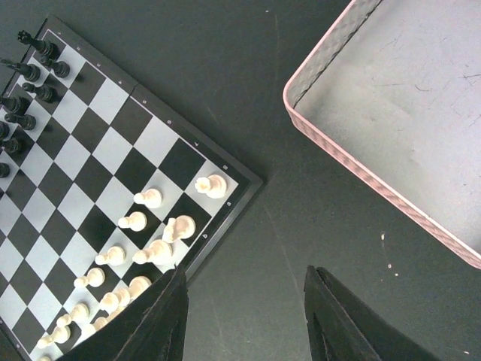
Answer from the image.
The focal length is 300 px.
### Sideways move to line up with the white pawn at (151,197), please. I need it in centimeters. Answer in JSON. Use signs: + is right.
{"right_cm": -7.5}

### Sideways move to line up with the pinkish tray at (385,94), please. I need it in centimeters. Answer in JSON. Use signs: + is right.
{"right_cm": 10.0}

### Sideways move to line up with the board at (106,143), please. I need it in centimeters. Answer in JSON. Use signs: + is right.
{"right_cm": -12.3}

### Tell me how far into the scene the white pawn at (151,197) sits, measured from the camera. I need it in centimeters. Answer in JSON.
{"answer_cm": 23.8}

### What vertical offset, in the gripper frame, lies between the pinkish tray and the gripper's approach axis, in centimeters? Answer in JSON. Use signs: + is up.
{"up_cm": 3.6}

